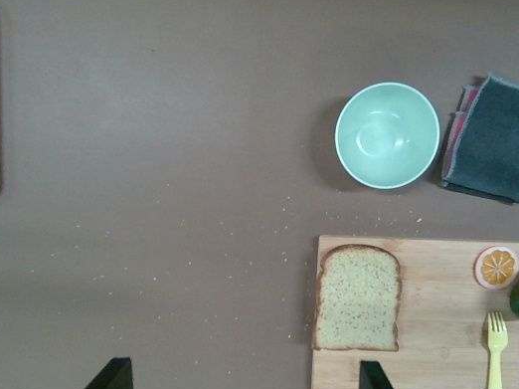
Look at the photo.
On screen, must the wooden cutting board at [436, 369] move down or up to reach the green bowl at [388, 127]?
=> up
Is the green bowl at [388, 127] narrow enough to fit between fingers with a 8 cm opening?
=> No.
